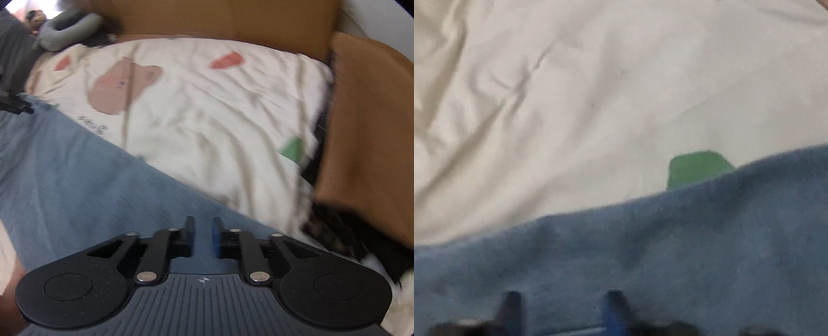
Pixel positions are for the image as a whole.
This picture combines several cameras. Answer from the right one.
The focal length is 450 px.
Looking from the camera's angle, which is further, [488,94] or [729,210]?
[488,94]

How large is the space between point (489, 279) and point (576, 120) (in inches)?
3.83

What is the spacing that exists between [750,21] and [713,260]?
0.452 feet

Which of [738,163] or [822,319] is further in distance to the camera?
[738,163]

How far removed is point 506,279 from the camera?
17.4 centimetres

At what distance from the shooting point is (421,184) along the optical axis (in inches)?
8.92

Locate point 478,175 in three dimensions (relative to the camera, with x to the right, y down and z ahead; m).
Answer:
(-0.076, 0.004, 0.228)

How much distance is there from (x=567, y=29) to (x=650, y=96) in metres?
0.067

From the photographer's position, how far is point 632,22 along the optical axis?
0.245 m

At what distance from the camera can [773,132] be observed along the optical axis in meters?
0.215

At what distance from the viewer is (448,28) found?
10.32 inches

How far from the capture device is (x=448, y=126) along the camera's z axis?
0.782 ft

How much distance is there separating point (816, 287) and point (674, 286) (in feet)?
0.211

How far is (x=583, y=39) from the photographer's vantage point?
0.246 m

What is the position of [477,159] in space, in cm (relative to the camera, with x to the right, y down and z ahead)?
(-7.7, -0.5, 23.2)

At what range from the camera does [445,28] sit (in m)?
0.263
